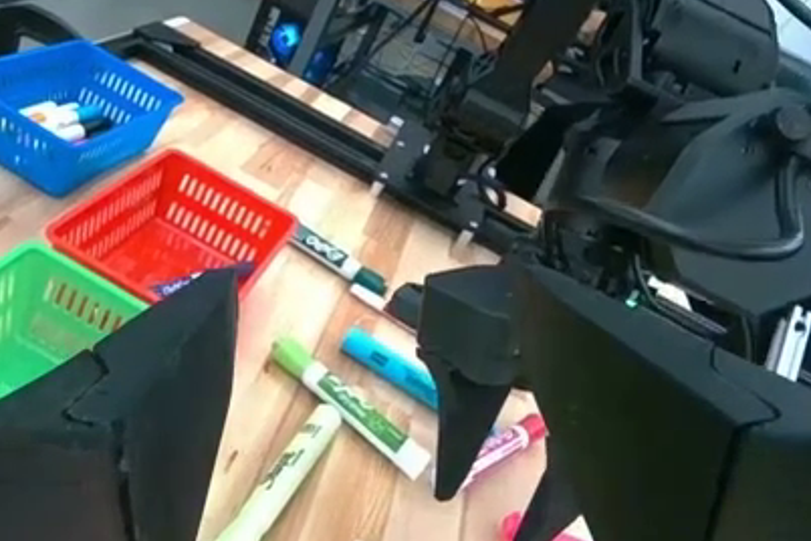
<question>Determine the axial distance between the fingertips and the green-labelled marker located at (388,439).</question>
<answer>227 mm.</answer>
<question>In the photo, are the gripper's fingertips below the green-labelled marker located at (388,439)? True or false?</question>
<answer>False.</answer>
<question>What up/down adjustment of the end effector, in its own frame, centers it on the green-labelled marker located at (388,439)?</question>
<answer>227 mm down.</answer>
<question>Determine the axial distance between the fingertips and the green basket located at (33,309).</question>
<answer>216 mm.</answer>
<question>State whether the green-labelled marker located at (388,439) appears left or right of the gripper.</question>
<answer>Right.</answer>
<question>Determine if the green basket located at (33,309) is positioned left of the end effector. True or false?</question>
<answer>True.</answer>
